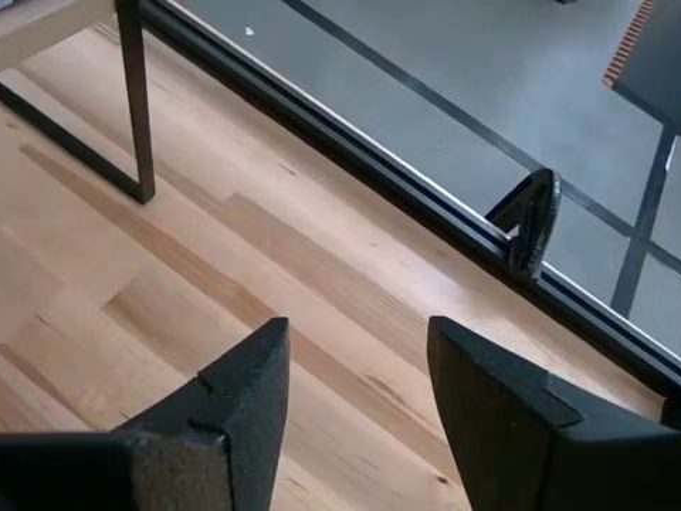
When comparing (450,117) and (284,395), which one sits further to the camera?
(450,117)

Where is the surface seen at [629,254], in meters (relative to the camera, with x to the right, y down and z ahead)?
(1.102, -0.003, 1.798)

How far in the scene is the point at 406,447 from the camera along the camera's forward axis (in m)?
0.267

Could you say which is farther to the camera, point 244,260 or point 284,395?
point 244,260

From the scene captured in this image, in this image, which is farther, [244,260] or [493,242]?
[493,242]

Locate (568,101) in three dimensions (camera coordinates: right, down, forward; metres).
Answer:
(1.048, -0.711, 2.159)

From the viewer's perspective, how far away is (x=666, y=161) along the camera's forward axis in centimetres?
218.5

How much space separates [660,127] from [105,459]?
9.354 ft

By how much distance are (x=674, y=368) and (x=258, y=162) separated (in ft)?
1.115

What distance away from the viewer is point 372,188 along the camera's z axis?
0.345 metres

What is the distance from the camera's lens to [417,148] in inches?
67.11

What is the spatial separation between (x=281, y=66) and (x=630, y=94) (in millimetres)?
1819

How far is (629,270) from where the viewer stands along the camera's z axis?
1.760 metres

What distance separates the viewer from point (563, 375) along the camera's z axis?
0.325 m

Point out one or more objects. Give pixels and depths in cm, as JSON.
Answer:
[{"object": "table", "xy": [73, 327], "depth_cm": 24.0}]

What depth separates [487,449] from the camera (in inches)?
3.05

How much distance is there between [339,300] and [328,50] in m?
1.719

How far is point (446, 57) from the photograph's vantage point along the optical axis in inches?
79.69
